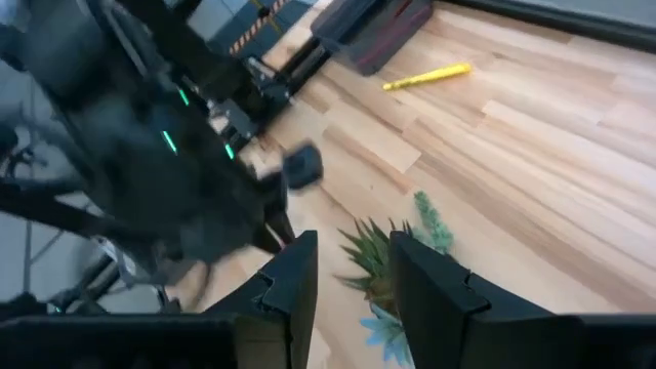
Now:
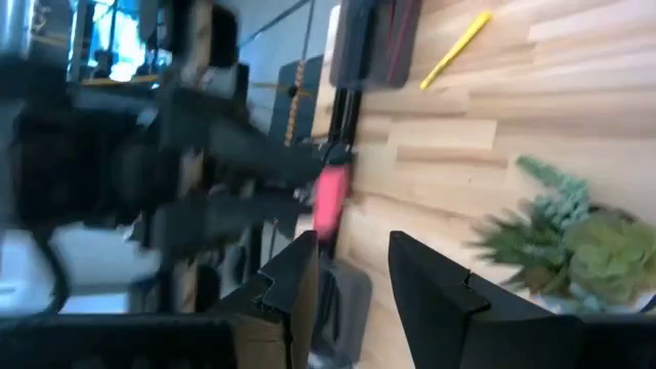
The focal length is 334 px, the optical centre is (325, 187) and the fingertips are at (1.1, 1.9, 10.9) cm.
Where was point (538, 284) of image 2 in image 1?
[376, 292]
